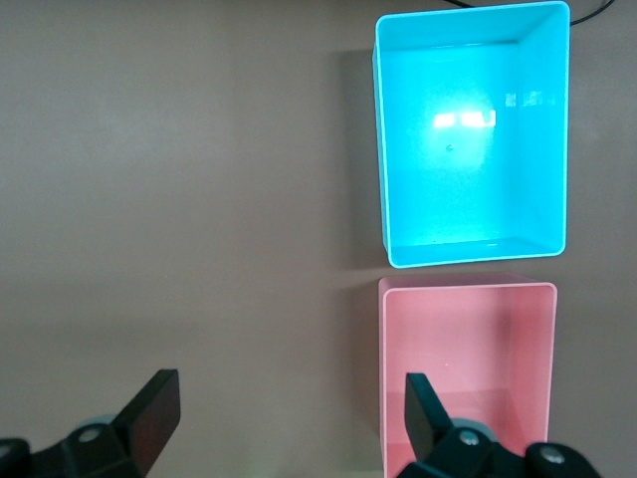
estimated depth of pixel column 438, row 380:
0.65 m
pixel column 63, row 51 range from camera:
0.57 m
pixel column 184, row 422 observed depth:
0.66 m
